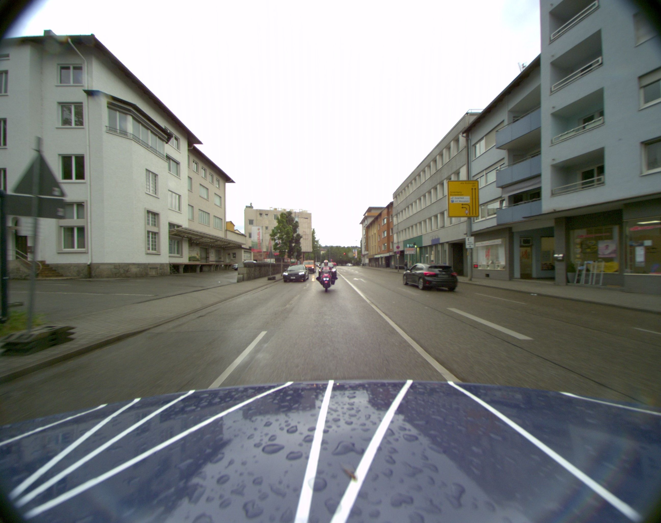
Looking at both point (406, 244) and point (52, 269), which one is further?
point (406, 244)

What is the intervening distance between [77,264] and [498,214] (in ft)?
104

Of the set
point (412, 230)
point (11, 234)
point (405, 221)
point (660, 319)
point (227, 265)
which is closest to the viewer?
point (11, 234)

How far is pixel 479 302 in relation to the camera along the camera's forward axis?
415 inches

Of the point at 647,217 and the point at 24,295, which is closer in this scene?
the point at 24,295

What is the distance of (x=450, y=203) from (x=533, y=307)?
11.9 metres

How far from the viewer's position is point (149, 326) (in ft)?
21.2

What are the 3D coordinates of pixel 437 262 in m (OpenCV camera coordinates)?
(12.70, -0.16, 27.78)

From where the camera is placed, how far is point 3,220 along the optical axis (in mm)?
3876

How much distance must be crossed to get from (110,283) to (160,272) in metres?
6.54

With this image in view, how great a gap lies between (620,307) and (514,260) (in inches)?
362

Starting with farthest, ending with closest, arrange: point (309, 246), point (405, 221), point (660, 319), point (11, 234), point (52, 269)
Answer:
1. point (309, 246)
2. point (405, 221)
3. point (52, 269)
4. point (660, 319)
5. point (11, 234)

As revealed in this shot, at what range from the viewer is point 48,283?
14.5 meters

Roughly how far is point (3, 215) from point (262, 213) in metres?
59.4

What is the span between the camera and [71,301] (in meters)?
8.85

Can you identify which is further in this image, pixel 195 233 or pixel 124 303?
pixel 195 233

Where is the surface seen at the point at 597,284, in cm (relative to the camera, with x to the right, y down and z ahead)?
(1366, 102, 1192)

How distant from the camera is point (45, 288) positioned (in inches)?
493

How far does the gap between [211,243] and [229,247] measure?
609cm

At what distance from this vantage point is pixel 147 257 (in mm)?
20802

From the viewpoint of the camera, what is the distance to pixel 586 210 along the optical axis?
433 inches

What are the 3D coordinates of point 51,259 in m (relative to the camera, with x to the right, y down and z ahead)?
(-21.71, -0.35, 17.98)

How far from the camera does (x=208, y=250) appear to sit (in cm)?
3875
